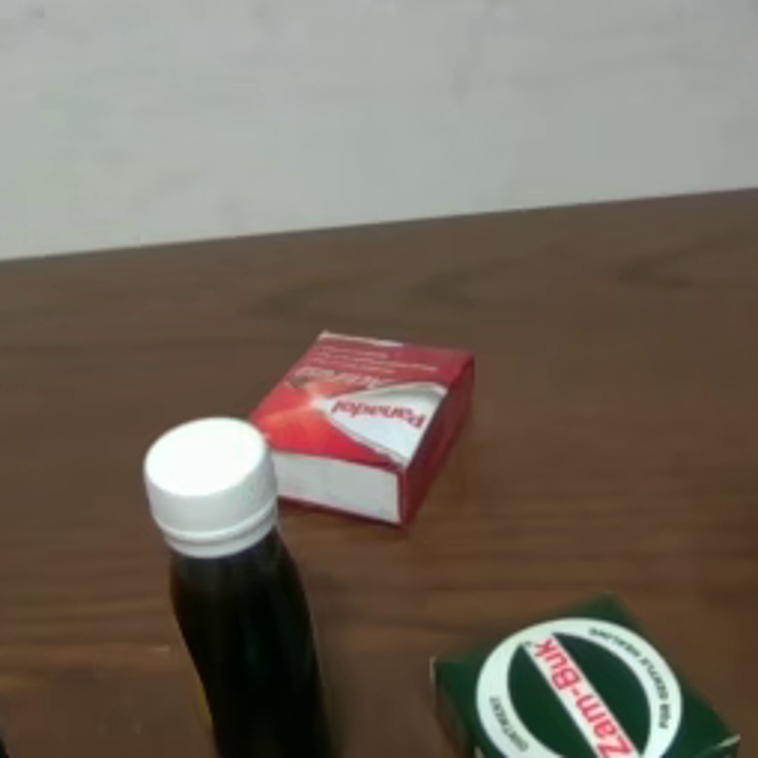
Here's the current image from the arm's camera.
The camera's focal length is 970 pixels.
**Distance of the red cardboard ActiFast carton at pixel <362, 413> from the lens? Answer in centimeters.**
Close to 37.5 cm.

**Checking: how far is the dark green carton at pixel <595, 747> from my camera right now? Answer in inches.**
About 9.8 in from the camera.

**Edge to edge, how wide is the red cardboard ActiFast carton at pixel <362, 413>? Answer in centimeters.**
Something like 7.6 cm.

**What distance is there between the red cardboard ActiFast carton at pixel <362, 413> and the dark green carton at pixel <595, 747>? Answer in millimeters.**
Around 164 mm.

